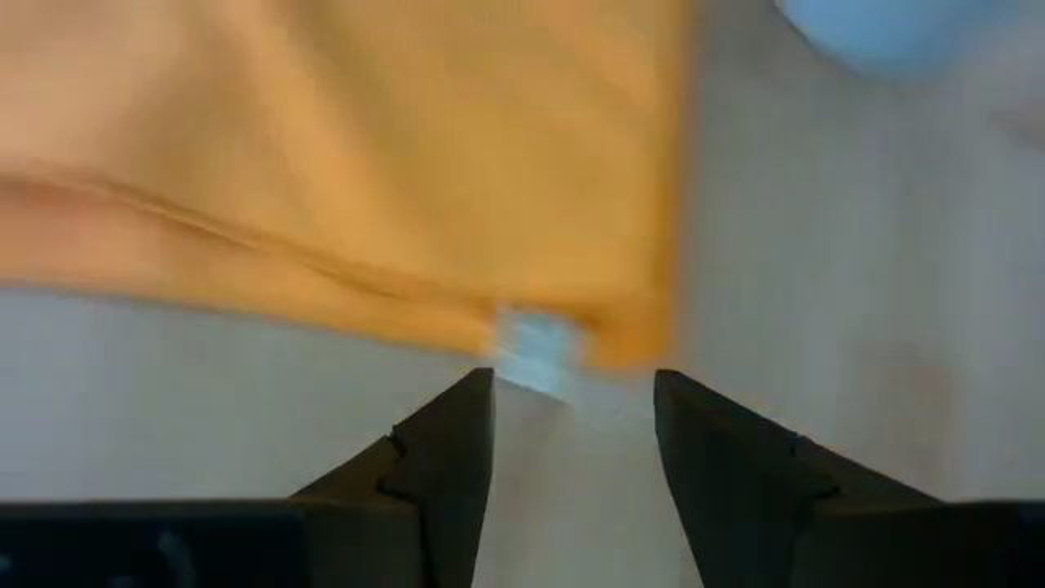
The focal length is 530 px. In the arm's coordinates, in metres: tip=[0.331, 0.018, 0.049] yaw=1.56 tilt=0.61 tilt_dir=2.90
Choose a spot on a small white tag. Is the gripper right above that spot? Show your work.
Small white tag: pixel (536, 347)
Spot straight below the gripper: (539, 401)
Gap right in the picture ≈ -0.001 m
Gap up in the picture ≈ 0.015 m
Picture right, in the arm's axes = (cos(yaw), sin(yaw)) = (cos(1.56), sin(1.56)) = (0.011, 1.000)
Picture up, in the arm's axes = (-sin(yaw), cos(yaw)) = (-1.000, 0.011)
Move = gap right × picture right + gap up × picture up = -0.001 × (0.011, 1.000) + 0.015 × (-1.000, 0.011) = (-0.015, -0.001) m
Goal = tip + move = (0.331, 0.018) + (-0.015, -0.001) = (0.316, 0.017) m
Distance to move = √((-0.015)² + (-0.001)²) = 0.015 m
Lined up (within 0.02 m)? 0.015 < 0.02, so yes
